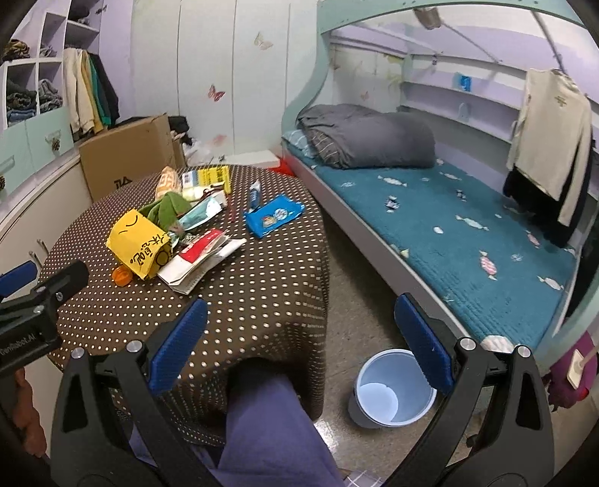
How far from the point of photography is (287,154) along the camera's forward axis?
1.702 meters

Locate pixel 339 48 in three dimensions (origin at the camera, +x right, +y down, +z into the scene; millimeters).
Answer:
(312, -1534, 1351)

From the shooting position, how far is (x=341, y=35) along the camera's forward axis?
1243 mm

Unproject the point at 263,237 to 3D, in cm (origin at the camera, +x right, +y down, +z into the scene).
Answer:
(-5.1, -0.8, 32.4)

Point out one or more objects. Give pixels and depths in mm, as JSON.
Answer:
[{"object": "bucket", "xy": [394, 391], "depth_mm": 699}]

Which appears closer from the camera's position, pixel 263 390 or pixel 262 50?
pixel 263 390

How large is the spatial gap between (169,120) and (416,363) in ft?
5.751

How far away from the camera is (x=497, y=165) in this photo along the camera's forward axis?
1.122 metres

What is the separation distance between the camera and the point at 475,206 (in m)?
1.001

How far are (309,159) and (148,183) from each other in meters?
1.103

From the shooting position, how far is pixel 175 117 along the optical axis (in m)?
1.214

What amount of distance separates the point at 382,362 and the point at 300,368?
0.431 meters

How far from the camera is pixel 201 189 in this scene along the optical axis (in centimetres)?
36.2

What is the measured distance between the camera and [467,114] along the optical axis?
119.3 cm

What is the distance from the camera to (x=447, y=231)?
2.679 feet

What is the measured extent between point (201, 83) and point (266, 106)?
0.529m

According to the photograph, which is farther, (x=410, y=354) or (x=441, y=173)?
(x=441, y=173)

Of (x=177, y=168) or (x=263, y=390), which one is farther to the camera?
(x=177, y=168)
